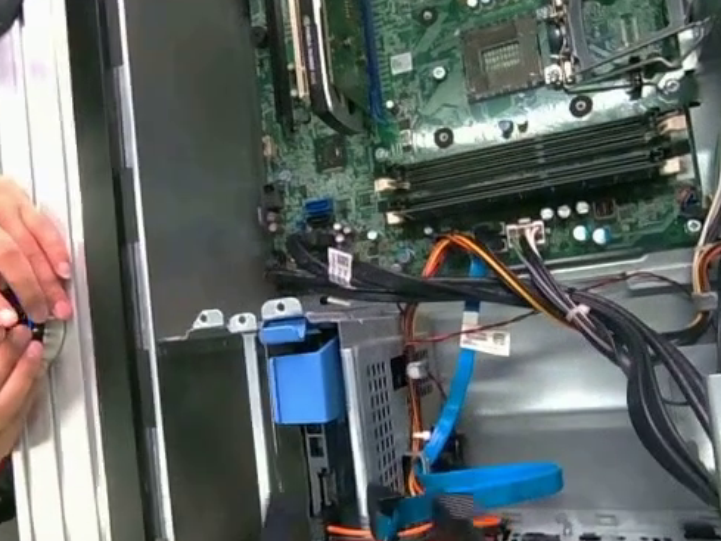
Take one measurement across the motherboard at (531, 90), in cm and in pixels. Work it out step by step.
True size ≈ 24.9 cm
Opposite edges: (261, 106), (691, 82)
Apparent size = √((691 − 261)² + (106 − 82)²) = 431 px
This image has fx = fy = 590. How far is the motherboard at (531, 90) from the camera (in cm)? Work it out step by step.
Distance from the camera = focal length × true size ÷ apparent size = 590 × 24.9 ÷ 431 = 34.1 cm
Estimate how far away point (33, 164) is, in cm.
50.4
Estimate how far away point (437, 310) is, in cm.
31.4
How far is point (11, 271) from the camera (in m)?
0.442
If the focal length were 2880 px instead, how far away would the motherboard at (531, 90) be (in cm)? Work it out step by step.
Distance from the camera = focal length × true size ÷ apparent size = 2880 × 24.9 ÷ 431 = 166.4 cm
